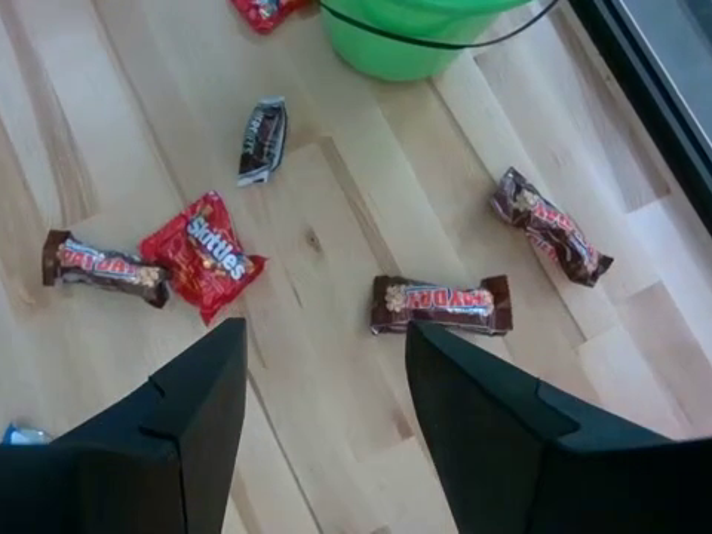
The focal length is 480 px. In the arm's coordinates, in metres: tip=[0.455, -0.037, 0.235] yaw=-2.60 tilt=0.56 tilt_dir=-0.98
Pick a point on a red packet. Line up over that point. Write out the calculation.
Red packet: at (193, 246)
Spot straight below the gripper: (320, 356)
Gap right in the picture ~ -0.089 m
Gap up in the picture ~ 0.075 m
Picture right, in the arm's axes = (cos(yaw), sin(yaw)) = (cos(-2.60), sin(-2.60)) = (-0.857, -0.516)
Picture up, in the arm's axes = (-sin(yaw), cos(yaw)) = (0.516, -0.857)
Move = gap right * picture right + gap up * picture up = -0.089 * (-0.857, -0.516) + 0.075 * (0.516, -0.857) = (0.115, -0.018) m
Target = tip + move = (0.455, -0.037) + (0.115, -0.018) = (0.570, -0.055) m
Distance to move = sqrt(0.115**2 + (-0.018)**2) = 0.116 m
Lined up before the move (within 0.02 m)? 0.116 >= 0.02, so no
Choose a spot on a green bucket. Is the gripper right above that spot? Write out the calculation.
Green bucket: at (439, 21)
Spot straight below the gripper: (320, 356)
Gap right in the picture ~ 0.063 m
Gap up in the picture ~ 0.176 m
Picture right, in the arm's axes = (cos(yaw), sin(yaw)) = (cos(-2.60), sin(-2.60)) = (-0.857, -0.516)
Picture up, in the arm's axes = (-sin(yaw), cos(yaw)) = (0.516, -0.857)
Move = gap right * picture right + gap up * picture up = 0.063 * (-0.857, -0.516) + 0.176 * (0.516, -0.857) = (0.037, -0.183) m
Target = tip + move = (0.455, -0.037) + (0.037, -0.183) = (0.492, -0.220) m
Distance to move = sqrt(0.037**2 + (-0.183)**2) = 0.187 m
Lined up (within 0.02 m)? 0.187 >= 0.02, so no
